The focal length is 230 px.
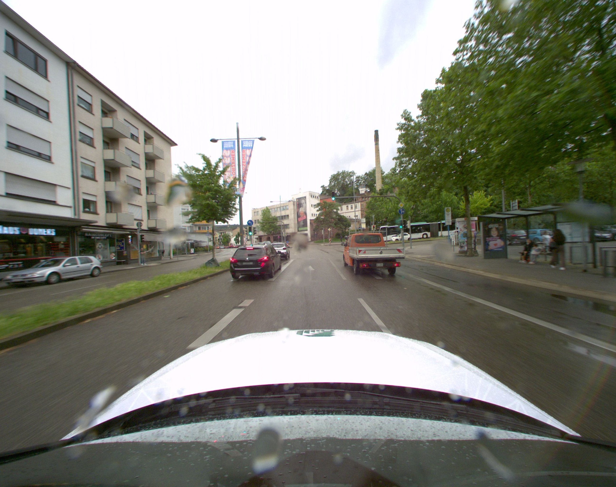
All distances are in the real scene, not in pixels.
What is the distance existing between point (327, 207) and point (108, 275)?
51124 millimetres

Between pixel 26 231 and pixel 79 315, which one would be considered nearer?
pixel 79 315

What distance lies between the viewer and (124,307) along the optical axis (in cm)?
578

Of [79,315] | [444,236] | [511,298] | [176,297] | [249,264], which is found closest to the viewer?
[79,315]

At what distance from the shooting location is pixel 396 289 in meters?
7.23

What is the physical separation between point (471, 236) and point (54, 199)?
30.1 m

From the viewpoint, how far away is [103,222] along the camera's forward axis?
67.6ft

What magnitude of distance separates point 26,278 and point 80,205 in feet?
31.2

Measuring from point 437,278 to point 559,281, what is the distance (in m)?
3.38

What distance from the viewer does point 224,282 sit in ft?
30.1

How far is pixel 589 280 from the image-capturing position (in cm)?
723

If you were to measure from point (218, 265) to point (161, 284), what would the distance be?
5.24 m

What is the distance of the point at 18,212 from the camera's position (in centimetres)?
1436

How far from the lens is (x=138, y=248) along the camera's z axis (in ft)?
75.3

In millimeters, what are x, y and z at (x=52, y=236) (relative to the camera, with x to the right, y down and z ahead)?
(-18413, -430, 16349)

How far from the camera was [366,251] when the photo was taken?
908 centimetres

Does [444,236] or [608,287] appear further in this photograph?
[444,236]

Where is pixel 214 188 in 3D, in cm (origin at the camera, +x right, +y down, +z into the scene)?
(-528, -282, 1239)

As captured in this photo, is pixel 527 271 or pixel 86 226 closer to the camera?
pixel 527 271

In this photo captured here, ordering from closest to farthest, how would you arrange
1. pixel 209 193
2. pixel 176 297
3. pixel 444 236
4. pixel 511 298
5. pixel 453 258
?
pixel 511 298 < pixel 176 297 < pixel 209 193 < pixel 453 258 < pixel 444 236

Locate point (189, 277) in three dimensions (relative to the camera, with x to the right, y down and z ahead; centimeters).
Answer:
(-504, 144, 942)

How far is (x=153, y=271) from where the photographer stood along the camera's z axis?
50.7 feet

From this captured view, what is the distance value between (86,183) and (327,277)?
22.4m
